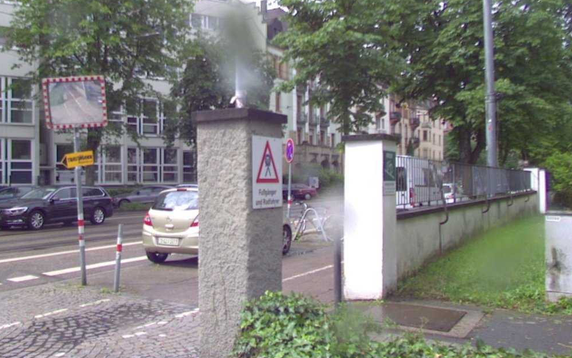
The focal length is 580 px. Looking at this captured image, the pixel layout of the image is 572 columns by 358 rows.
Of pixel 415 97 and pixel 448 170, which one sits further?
pixel 415 97

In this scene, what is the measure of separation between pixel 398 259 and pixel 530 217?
14.7 metres

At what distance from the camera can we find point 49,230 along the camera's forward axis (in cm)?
1833

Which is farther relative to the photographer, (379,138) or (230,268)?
(230,268)

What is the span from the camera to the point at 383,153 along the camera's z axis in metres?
6.76

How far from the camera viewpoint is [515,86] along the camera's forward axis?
27.0 meters

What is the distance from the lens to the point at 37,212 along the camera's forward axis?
58.9ft

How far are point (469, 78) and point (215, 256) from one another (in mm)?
24165

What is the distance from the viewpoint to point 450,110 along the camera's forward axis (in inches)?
1148

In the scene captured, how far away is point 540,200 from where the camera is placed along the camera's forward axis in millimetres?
23200

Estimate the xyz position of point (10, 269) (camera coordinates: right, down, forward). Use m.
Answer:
(-5.12, 1.66, 10.10)

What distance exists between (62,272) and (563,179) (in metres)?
22.0

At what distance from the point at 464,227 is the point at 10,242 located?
11292 mm

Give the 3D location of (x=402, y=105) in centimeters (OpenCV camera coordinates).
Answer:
(716, -447, 3788)

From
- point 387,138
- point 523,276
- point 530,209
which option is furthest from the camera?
point 530,209

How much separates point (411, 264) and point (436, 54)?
73.0ft

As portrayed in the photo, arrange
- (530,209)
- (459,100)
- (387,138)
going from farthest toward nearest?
1. (459,100)
2. (530,209)
3. (387,138)

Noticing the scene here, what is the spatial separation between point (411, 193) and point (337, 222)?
15.6m

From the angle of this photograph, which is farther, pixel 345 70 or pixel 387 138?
pixel 345 70

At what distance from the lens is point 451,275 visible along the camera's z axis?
8.37m

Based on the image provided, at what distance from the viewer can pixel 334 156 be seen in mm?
69769

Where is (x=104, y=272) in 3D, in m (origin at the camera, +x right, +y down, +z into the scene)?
(-3.41, 1.71, 10.46)

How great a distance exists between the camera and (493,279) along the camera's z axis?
8004 mm
